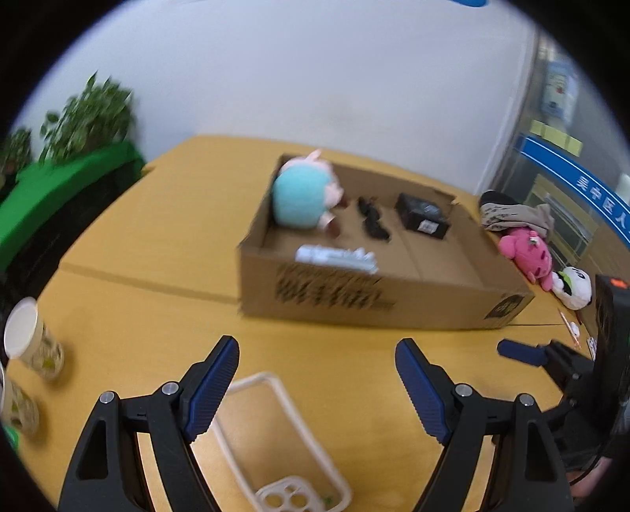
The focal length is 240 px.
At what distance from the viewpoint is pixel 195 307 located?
253mm

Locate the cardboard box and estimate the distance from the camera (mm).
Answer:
[377,299], 248 mm

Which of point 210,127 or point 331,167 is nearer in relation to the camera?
point 331,167

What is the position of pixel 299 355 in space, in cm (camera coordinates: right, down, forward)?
(-1.7, 8.5, 24.0)

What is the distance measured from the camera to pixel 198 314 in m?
0.25

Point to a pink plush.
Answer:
(526, 252)

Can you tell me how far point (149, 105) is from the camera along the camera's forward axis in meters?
0.65

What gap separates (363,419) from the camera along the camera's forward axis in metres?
0.20

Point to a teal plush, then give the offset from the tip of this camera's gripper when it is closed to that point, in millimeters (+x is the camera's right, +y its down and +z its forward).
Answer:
(301, 199), offset (-21, -140, 203)

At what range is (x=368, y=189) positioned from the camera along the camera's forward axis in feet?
1.69

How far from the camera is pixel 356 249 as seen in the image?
1.264ft

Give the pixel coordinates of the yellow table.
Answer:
(138, 315)

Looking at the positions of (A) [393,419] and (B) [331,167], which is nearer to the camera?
(A) [393,419]

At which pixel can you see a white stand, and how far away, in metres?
(335, 255), 0.324 metres

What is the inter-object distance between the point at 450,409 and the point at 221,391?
9.1 cm

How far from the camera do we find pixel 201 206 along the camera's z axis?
40.2 centimetres

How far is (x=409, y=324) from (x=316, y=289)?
135mm

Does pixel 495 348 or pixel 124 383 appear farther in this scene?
pixel 495 348

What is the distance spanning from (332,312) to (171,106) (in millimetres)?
1036

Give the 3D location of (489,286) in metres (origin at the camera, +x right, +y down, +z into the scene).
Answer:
(0.343, 0.027, 0.389)

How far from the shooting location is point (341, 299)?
248 mm

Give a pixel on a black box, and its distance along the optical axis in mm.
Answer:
(423, 217), 447 mm

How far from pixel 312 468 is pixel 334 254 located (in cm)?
25.8
